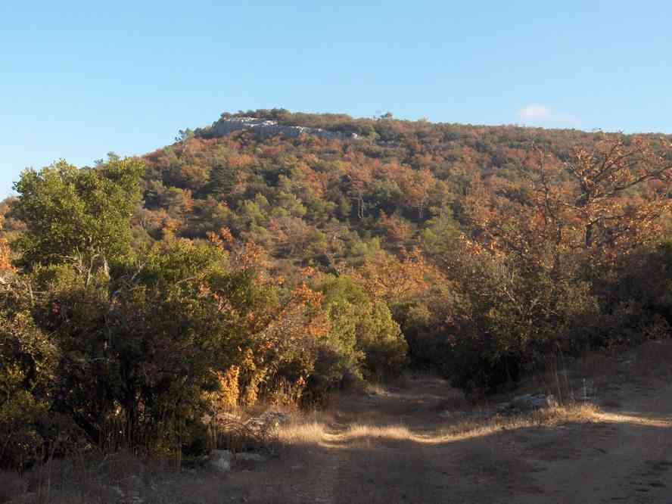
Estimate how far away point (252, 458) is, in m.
13.140
